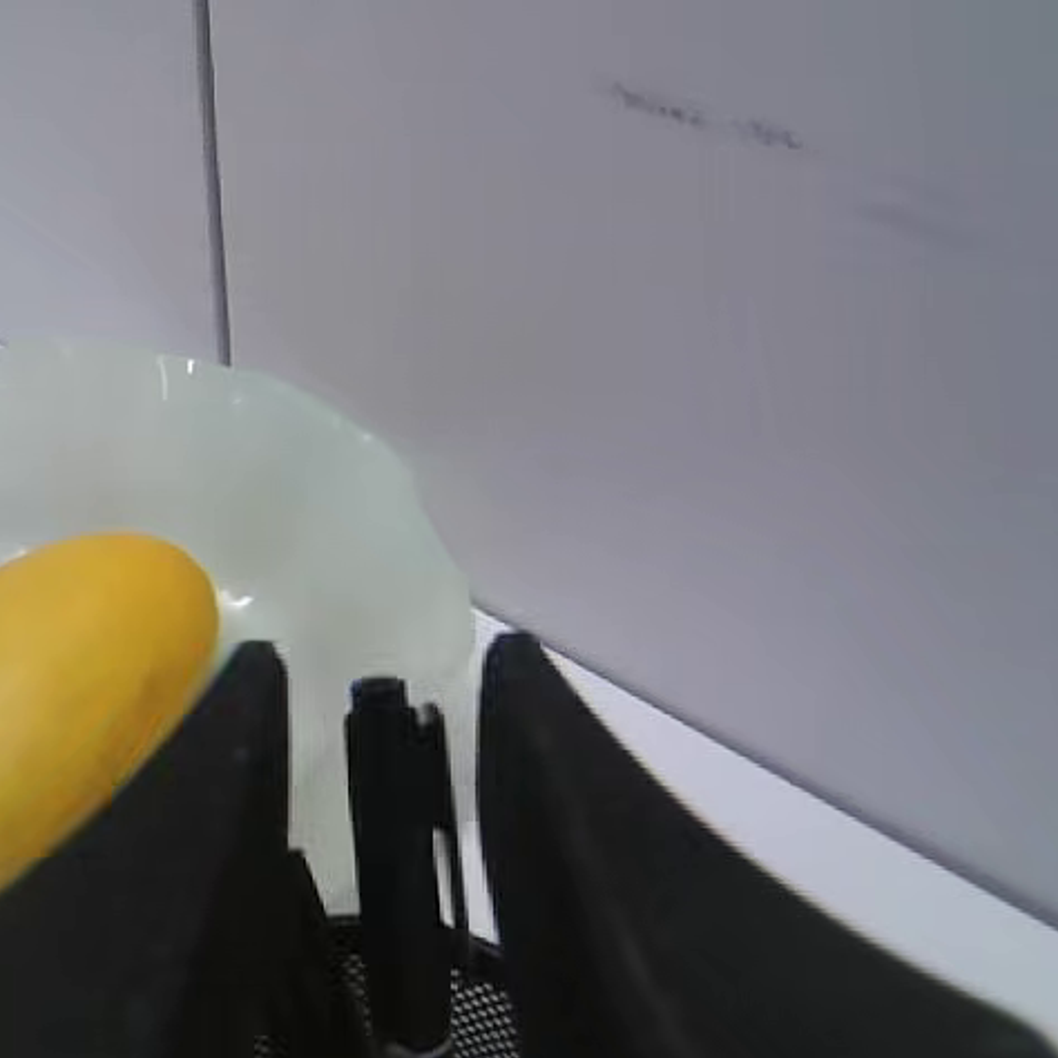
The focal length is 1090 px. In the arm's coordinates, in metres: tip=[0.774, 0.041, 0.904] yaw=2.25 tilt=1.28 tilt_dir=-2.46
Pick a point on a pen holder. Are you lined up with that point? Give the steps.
Pen holder: pixel (478, 1016)
Spot straight below the gripper: (391, 724)
Gap right in the image ≈ 0.020 m
Gap up in the image ≈ 0.020 m, ignoring height (the point only appears below the landing spot because of the viewpoint)
Image right, in the arm's axes = (cos(yaw), sin(yaw)) = (cos(2.25), sin(2.25)) = (-0.628, 0.778)
Image up, in the arm's axes = (-sin(yaw), cos(yaw)) = (-0.778, -0.628)
Move = gap right × image right + gap up × image up = 0.020 × (-0.628, 0.778) + 0.020 × (-0.778, -0.628) = (-0.028, 0.003) m
Target = tip + move = (0.774, 0.041) + (-0.028, 0.003) = (0.746, 0.044) m
Distance to move = √((-0.028)² + 0.003²) = 0.028 m
Lined up (within 0.02 m)? 0.028 ≥ 0.02, so no
